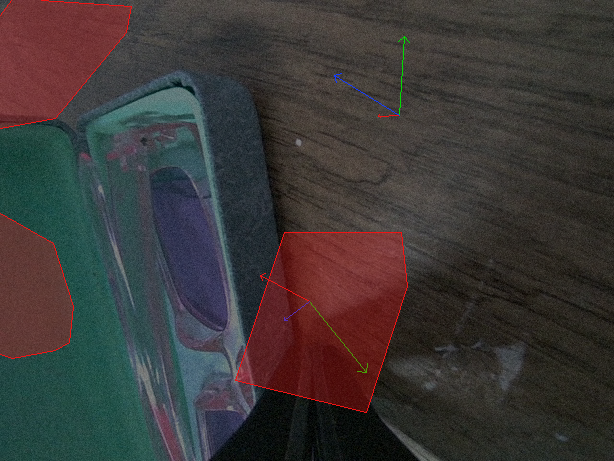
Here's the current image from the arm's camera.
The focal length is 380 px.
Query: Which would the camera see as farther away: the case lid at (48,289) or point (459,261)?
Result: The case lid at (48,289)
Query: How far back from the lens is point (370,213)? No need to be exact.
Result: 3 inches
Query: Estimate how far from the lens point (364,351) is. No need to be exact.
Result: 3 inches
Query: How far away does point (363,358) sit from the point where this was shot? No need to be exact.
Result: 4 inches
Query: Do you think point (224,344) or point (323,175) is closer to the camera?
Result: Point (323,175)
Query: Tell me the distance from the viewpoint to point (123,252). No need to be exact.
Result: 5 inches
